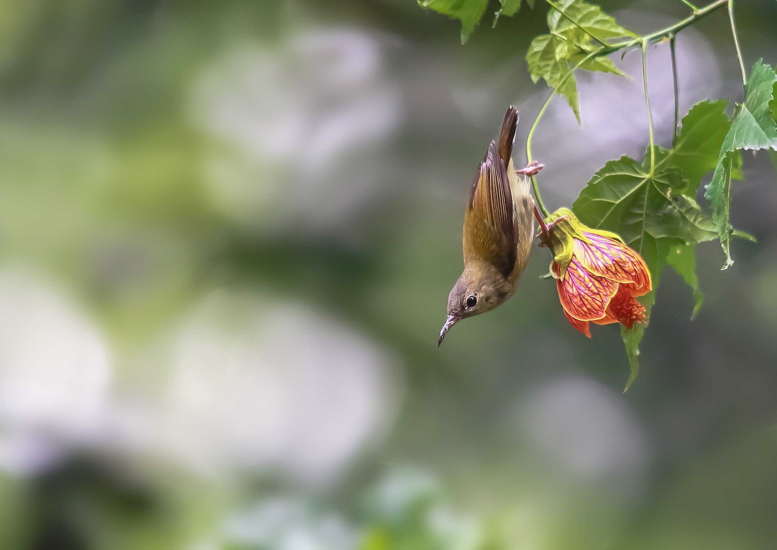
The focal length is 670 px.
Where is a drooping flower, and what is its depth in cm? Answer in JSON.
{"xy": [594, 274], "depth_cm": 23.6}
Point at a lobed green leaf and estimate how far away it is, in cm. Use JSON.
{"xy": [644, 219], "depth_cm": 26.7}
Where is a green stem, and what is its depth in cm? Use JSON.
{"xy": [537, 122], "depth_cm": 24.4}
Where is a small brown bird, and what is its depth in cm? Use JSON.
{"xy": [493, 230], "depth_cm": 27.5}
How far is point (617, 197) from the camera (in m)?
0.26
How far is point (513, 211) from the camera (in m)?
0.28
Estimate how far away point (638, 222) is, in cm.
26.8
